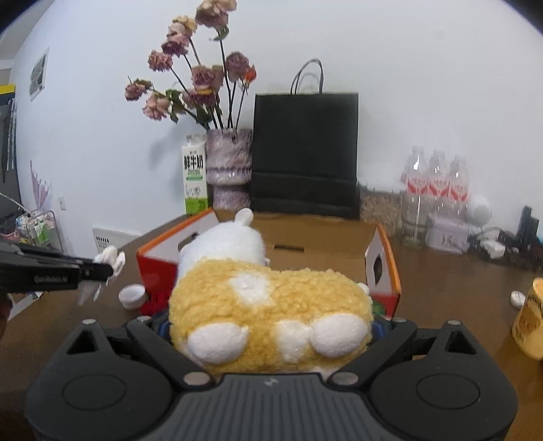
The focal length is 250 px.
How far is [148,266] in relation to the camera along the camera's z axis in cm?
30.5

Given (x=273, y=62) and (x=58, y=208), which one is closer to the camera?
(x=273, y=62)

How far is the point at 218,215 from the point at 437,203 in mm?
519

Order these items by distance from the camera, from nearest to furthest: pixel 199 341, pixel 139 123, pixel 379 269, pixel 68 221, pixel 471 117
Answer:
pixel 199 341, pixel 379 269, pixel 471 117, pixel 139 123, pixel 68 221

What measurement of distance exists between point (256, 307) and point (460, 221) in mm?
633

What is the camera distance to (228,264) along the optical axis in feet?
0.346

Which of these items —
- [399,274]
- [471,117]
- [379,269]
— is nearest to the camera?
[379,269]

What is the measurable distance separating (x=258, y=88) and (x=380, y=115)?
0.344 metres

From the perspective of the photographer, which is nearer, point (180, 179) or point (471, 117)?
point (471, 117)

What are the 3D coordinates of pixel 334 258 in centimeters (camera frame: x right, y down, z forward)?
(11.5, 2.5, 45.5)

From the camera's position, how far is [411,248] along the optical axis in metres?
0.500

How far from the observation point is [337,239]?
1.485 ft

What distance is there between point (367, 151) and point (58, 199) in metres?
1.731

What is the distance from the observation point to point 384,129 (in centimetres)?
55.8

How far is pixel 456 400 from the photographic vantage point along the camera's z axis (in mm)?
38

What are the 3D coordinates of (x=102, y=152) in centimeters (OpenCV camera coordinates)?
(-77.7, -42.3, 90.8)

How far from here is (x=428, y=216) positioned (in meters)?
0.505

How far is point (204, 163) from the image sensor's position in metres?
0.665

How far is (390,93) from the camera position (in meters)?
0.512

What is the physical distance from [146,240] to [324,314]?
21.83 inches

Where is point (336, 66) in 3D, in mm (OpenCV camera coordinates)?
(170, -470, 529)

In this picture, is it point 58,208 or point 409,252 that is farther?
point 58,208

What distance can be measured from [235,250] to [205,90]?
1.642 feet
